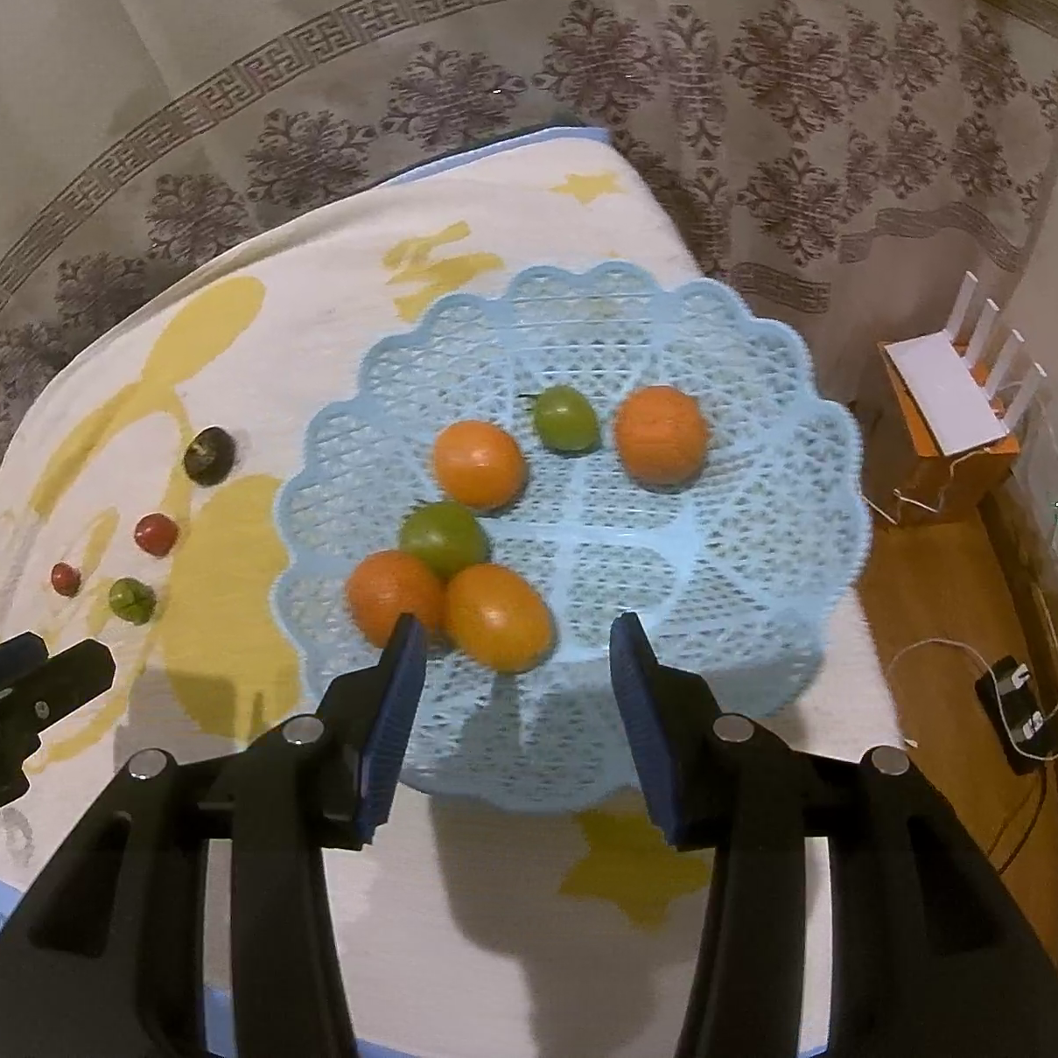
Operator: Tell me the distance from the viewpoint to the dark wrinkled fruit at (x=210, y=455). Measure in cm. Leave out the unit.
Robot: 29.9
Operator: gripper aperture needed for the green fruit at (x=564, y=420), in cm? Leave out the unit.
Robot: 2.7
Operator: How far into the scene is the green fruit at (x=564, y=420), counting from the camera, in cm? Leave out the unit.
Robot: 22.4
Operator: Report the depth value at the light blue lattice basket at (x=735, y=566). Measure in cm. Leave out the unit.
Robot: 18.6
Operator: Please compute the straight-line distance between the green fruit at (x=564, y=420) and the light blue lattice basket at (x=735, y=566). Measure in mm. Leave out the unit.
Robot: 92
